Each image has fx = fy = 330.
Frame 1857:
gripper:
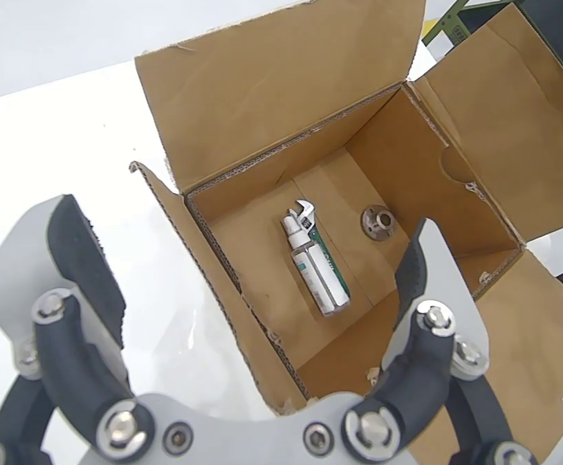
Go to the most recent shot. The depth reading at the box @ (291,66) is 26.9 cm.
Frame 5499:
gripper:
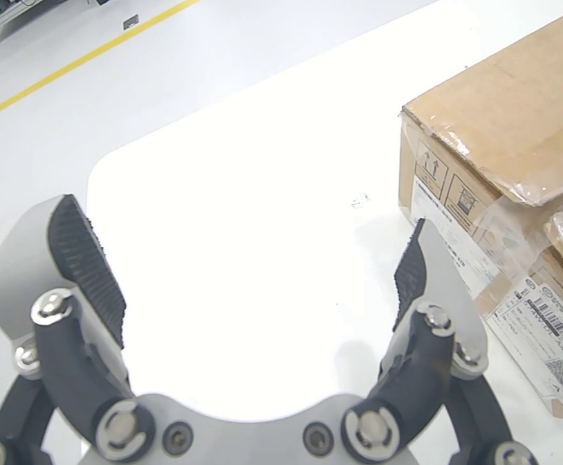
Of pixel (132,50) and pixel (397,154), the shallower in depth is pixel (397,154).
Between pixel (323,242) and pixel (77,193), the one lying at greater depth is pixel (77,193).
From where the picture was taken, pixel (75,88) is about 182.9 cm away.
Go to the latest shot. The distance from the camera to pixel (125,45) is 187.7 cm.
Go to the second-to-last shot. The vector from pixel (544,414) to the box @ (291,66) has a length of 36.6 cm.
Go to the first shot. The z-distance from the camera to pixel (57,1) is 106.2 cm.
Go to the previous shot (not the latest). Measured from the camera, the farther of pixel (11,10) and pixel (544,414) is pixel (11,10).
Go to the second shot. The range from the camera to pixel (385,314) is 35.7 cm.
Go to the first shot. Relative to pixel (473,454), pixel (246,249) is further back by 37.3 cm.
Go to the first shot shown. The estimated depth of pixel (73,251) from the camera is 8.6 cm.
